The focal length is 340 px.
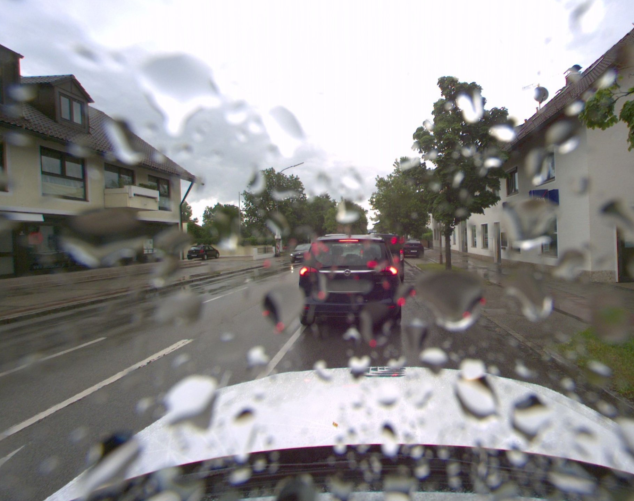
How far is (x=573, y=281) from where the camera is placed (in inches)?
399

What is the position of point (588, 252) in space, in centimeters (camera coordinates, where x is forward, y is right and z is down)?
(925, 850, 8)

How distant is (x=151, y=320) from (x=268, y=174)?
1540 inches

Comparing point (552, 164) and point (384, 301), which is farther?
point (552, 164)

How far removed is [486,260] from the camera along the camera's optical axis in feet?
66.1

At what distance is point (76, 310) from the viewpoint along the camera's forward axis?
10089 mm

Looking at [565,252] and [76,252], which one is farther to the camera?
[76,252]

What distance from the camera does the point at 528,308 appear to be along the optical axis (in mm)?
6433

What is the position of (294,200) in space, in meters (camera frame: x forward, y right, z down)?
(45.89, -2.50, -6.65)

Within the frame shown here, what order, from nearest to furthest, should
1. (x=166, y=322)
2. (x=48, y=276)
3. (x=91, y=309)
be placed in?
(x=166, y=322)
(x=91, y=309)
(x=48, y=276)

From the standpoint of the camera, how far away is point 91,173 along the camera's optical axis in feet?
62.9

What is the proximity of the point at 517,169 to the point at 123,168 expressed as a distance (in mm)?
21413

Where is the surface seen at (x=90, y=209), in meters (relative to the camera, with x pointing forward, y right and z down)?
(19.14, -11.08, -2.07)

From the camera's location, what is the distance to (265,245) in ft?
124

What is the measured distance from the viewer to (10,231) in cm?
1576

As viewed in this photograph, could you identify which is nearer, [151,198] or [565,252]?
[565,252]

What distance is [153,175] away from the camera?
77.5 ft

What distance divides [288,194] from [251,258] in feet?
49.2

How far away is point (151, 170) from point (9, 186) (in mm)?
6956

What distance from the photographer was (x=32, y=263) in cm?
1626

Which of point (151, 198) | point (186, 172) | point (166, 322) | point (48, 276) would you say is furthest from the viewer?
point (186, 172)

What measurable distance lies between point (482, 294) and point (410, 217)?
1236 inches

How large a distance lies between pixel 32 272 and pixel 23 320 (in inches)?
339
